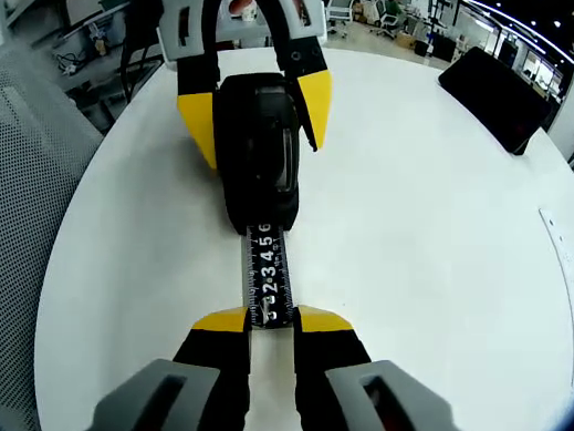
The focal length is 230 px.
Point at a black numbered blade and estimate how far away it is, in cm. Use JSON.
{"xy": [268, 268], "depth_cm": 12.8}
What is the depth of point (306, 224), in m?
0.159
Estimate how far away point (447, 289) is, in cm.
12.1
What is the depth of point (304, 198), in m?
0.173
